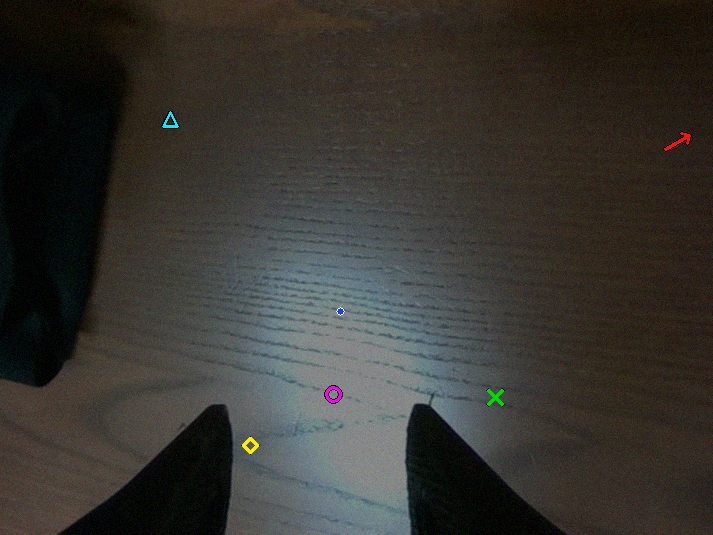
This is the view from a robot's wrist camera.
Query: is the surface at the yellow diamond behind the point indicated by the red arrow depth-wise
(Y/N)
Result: Y
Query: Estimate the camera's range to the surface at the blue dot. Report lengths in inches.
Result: 9.3 inches
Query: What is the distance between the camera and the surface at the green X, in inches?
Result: 9.2 inches
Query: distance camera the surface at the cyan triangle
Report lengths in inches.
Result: 8.7 inches
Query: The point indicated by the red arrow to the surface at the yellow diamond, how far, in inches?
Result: 10.0 inches
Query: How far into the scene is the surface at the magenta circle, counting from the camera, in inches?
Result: 9.9 inches
